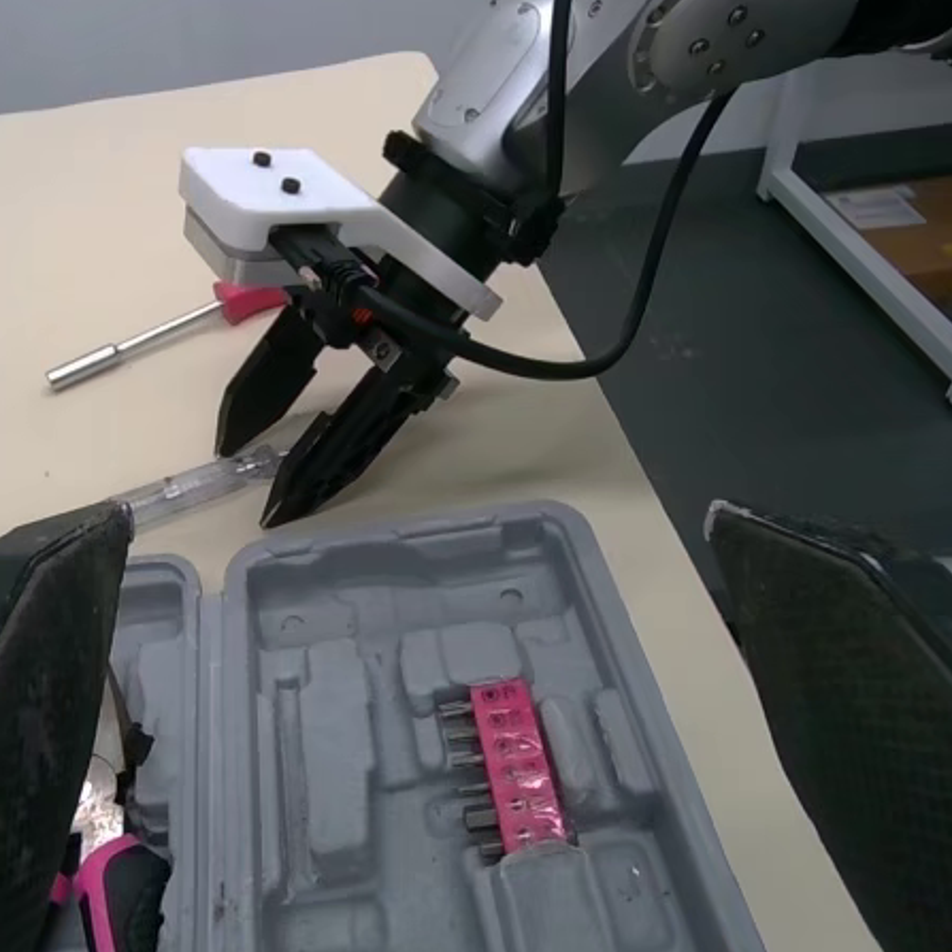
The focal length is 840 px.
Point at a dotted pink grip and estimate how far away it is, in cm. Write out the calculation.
Pixel: (505, 716)
Opposite edges: (498, 685), (535, 842)
Apparent span = sqrt((535 - 498)**2 + (842 - 685)**2) = 161 px
True span ~ 4.2 cm
Distance from the camera = focal length * true span / apparent span = 840 * 4.2 / 161 = 21.9 cm
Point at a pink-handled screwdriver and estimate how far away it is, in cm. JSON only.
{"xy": [235, 305], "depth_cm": 39.0}
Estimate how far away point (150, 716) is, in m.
0.242
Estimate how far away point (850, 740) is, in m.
0.075
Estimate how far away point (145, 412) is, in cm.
35.8
